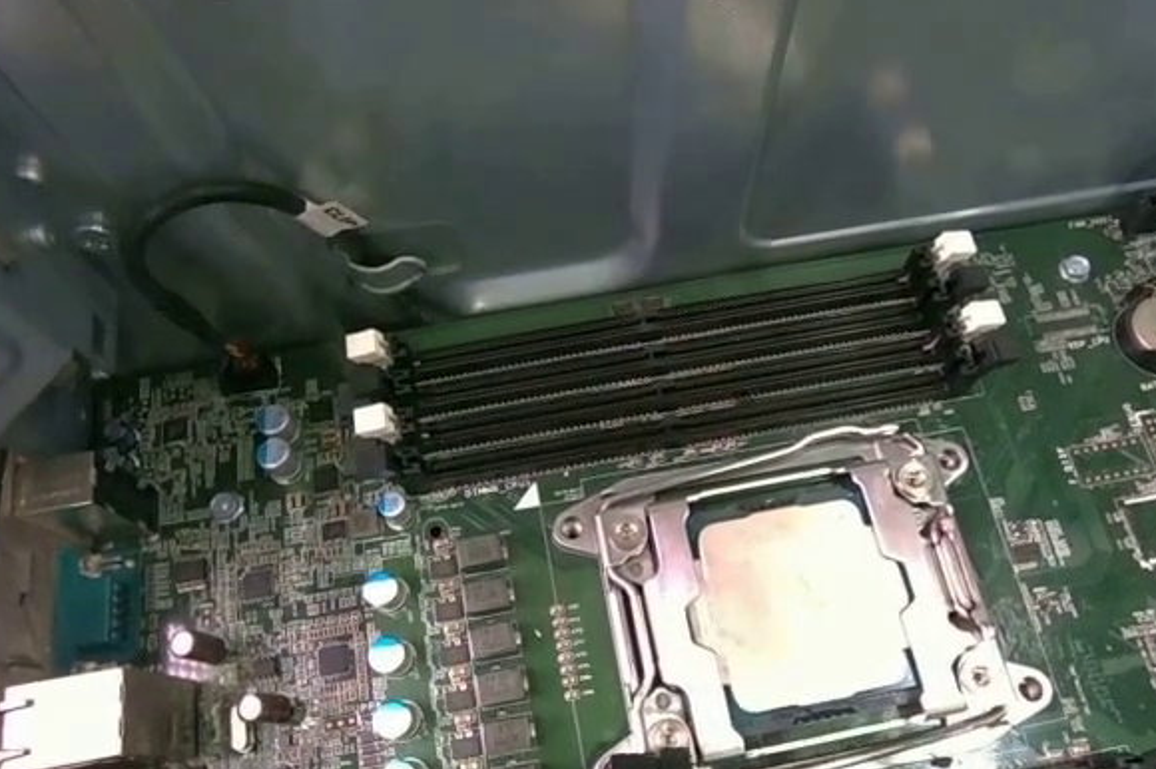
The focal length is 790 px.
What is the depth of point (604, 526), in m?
0.185
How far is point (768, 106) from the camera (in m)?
0.162
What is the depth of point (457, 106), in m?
0.150
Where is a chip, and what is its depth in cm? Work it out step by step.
Position in the image: (489, 596)
Opposite edges: (463, 596), (513, 596)
Apparent size = 513 - 463 = 50 px
Actual size ~ 1.1 cm
Depth = focal length * actual size / apparent size = 790 * 1.1 / 50 = 17.4 cm
